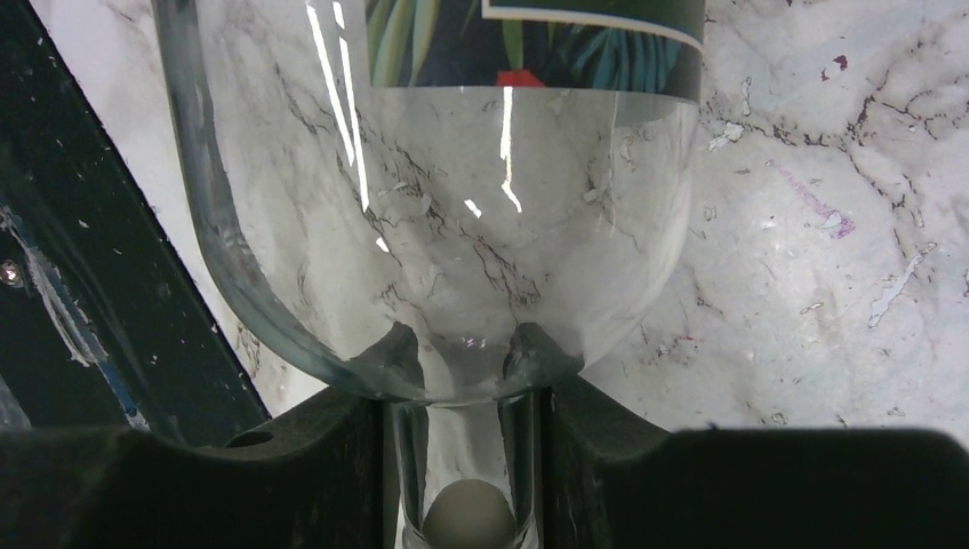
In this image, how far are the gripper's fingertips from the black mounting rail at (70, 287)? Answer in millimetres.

I estimate 177 millimetres.

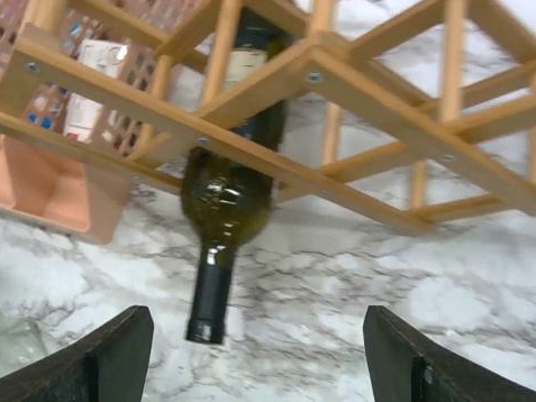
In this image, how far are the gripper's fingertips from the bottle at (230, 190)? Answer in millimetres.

I estimate 222 millimetres.

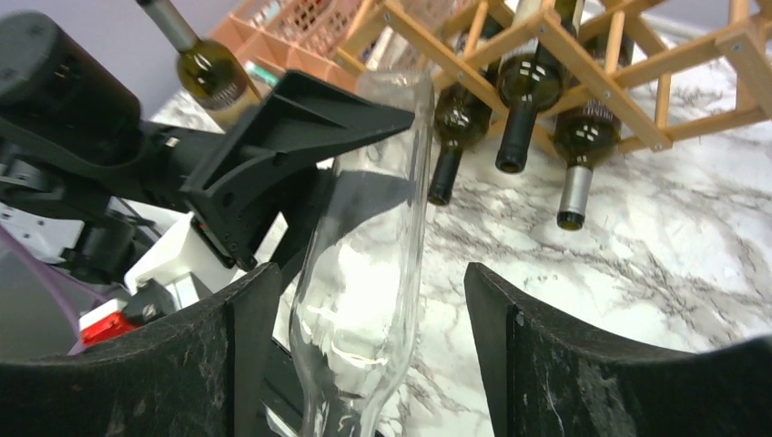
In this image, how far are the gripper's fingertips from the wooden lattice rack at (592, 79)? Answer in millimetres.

I estimate 356 millimetres.

